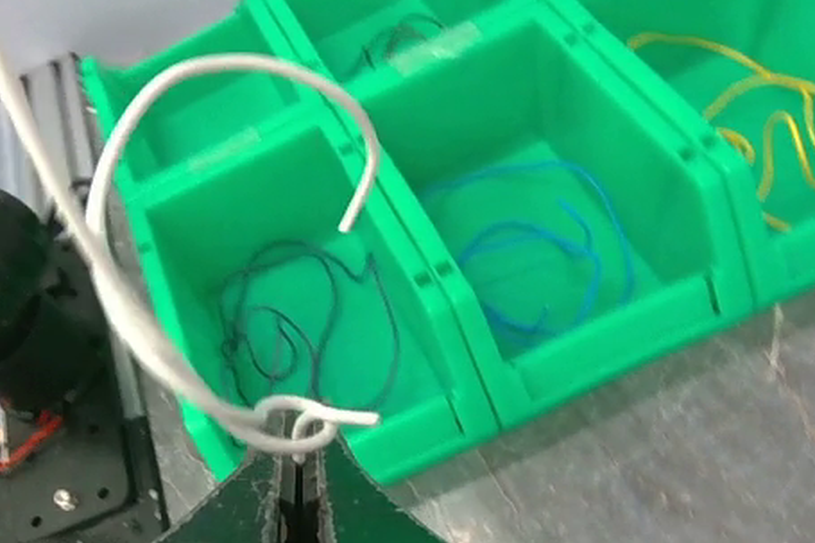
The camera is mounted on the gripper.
what's the forward distance to the green tray at (282, 190) from the fingertips along the approach axis
Answer:
about 9 inches
